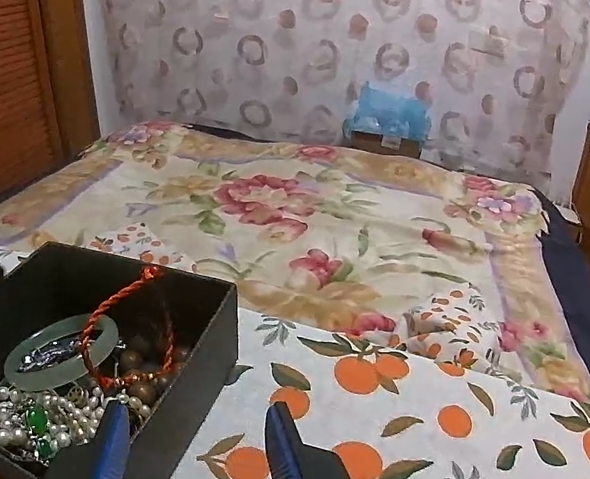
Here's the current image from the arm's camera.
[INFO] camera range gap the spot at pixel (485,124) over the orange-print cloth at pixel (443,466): 5.2ft
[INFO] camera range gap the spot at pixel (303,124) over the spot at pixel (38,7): 3.5ft
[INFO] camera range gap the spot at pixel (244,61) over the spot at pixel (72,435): 5.8ft
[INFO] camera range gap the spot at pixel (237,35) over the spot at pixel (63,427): 5.6ft
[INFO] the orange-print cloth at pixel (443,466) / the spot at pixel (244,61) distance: 6.6ft
